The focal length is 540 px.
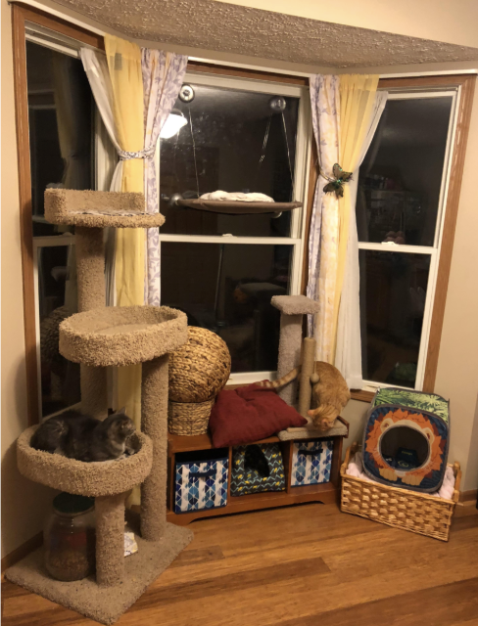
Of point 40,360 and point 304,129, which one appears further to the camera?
point 304,129

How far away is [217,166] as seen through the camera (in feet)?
9.04

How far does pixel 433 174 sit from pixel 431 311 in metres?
0.69

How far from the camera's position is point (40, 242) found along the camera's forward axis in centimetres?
217

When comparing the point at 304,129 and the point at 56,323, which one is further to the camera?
the point at 304,129

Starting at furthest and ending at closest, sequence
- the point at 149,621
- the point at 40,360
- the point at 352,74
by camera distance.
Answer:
the point at 352,74 → the point at 40,360 → the point at 149,621

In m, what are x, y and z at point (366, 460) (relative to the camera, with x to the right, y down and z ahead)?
(0.60, 0.69, 2.49)

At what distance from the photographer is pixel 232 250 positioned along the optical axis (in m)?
2.85

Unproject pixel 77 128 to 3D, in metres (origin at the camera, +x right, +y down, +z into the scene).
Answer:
(-0.71, -0.82, 2.37)

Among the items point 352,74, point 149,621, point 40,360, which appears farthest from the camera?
point 352,74

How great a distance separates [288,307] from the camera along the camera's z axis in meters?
2.55

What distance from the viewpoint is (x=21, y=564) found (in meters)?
2.08

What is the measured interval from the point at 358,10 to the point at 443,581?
90.2 inches

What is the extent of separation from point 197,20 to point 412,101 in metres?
1.17

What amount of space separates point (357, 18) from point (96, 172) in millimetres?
1287

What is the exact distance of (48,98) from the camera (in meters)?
2.17

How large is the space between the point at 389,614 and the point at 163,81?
235 cm

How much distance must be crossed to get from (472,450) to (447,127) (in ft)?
5.27

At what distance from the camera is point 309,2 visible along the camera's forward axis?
6.65 ft

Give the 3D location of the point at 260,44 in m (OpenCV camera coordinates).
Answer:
(0.09, -1.21, 2.40)

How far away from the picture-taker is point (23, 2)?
1843 mm

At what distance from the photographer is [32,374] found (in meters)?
2.12

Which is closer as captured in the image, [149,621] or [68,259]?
[149,621]
